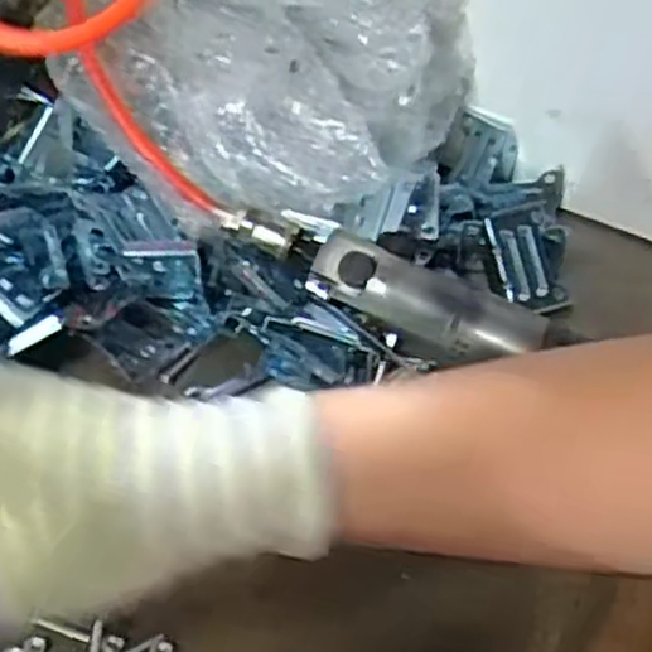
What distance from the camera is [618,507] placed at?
297mm

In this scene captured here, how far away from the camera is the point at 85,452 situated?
0.801ft

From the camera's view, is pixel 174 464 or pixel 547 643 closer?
pixel 174 464

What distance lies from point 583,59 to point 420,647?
1.188ft

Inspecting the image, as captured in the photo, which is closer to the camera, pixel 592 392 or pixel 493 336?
pixel 592 392

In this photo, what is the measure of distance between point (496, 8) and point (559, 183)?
0.107m

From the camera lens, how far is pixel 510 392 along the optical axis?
0.961ft

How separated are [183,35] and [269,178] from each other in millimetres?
88

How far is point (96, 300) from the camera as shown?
48.9 cm

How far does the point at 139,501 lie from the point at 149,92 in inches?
11.17

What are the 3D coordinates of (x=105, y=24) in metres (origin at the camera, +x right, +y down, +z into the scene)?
(-0.089, -0.121, 0.374)

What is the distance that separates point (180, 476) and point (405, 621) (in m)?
0.156

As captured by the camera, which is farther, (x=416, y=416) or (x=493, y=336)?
(x=493, y=336)

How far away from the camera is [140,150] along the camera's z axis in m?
0.475

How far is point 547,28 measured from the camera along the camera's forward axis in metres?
0.533

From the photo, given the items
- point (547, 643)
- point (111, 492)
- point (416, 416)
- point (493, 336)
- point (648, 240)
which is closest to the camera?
point (111, 492)

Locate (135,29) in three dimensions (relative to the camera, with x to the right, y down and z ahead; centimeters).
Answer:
(-9.7, -15.0, 47.2)

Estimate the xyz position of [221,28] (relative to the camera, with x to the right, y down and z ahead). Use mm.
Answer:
(-56, -159, 495)

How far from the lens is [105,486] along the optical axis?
24.1 centimetres

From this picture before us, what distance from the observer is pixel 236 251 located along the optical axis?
478mm

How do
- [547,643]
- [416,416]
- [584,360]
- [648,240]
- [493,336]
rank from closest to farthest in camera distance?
[416,416] → [584,360] → [547,643] → [493,336] → [648,240]

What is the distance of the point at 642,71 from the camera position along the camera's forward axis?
0.544 meters

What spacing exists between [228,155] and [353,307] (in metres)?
0.104
